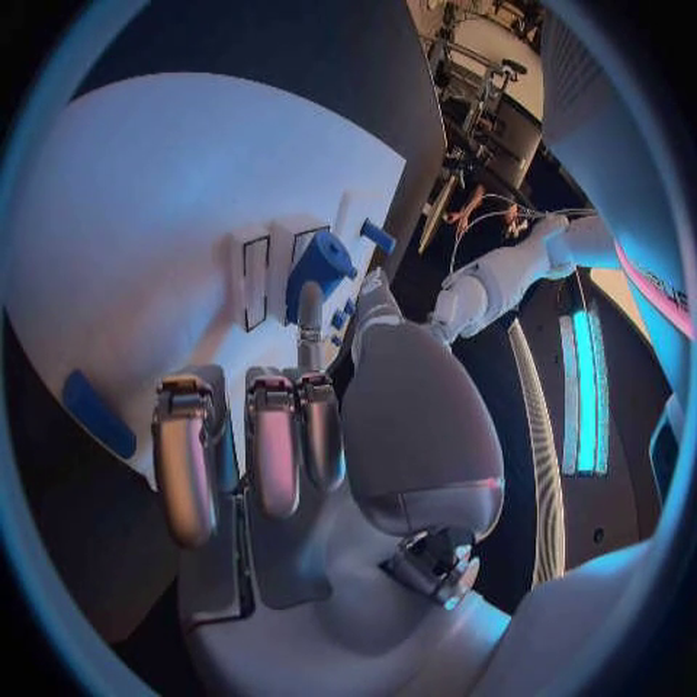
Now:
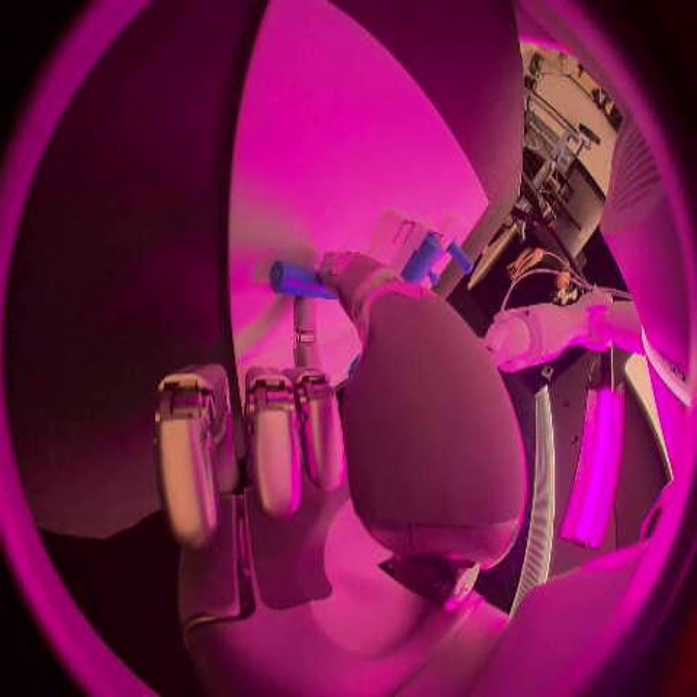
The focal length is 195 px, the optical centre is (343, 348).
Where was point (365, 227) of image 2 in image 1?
[197, 281]
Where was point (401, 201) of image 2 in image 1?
[240, 218]
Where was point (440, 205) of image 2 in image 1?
[321, 189]
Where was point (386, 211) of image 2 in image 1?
[221, 244]
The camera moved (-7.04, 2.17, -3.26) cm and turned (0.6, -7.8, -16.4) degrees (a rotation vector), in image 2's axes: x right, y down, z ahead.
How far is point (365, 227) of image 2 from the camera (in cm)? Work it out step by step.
Match in image 1: (197, 281)
Lens distortion: too large to triangulate
Depth by eye ≈ 12.8 cm
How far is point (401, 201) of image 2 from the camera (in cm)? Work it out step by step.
Match in image 1: (240, 218)
Lens distortion: too large to triangulate
Depth by eye ≈ 13.0 cm
